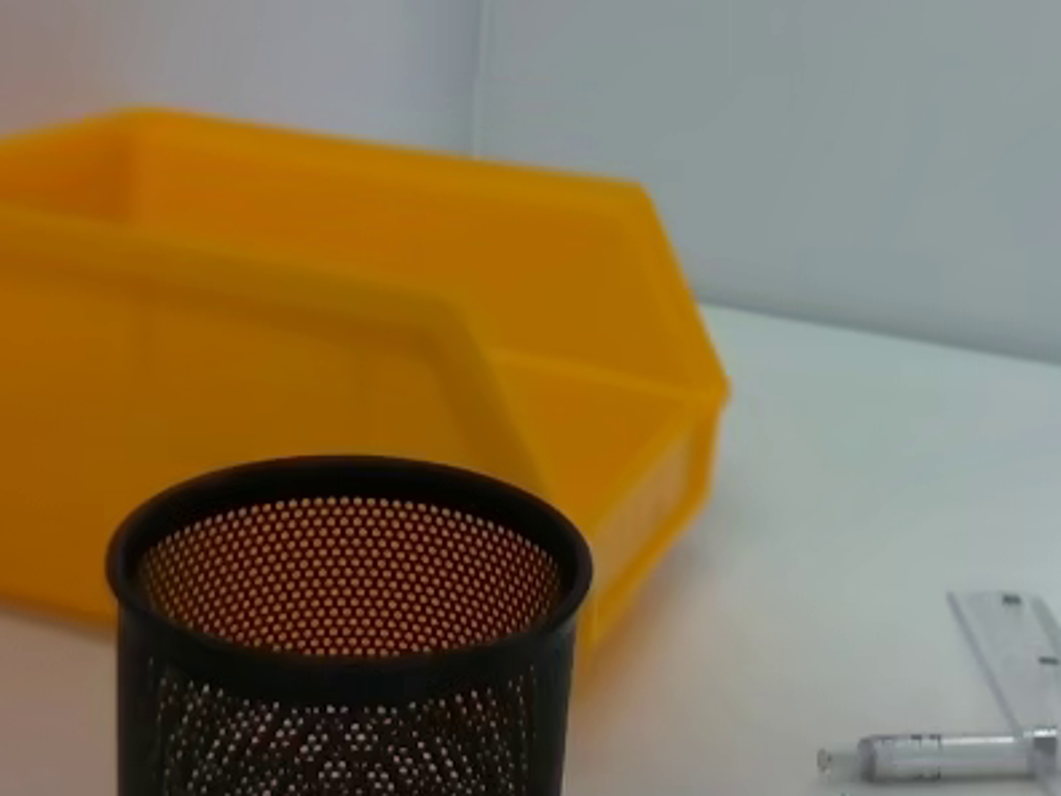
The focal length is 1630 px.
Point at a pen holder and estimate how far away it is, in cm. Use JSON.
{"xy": [344, 671], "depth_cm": 24.6}
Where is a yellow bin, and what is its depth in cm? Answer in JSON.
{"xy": [135, 301], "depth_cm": 40.8}
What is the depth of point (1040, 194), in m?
0.75
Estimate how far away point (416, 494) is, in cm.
31.9
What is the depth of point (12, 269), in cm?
41.9
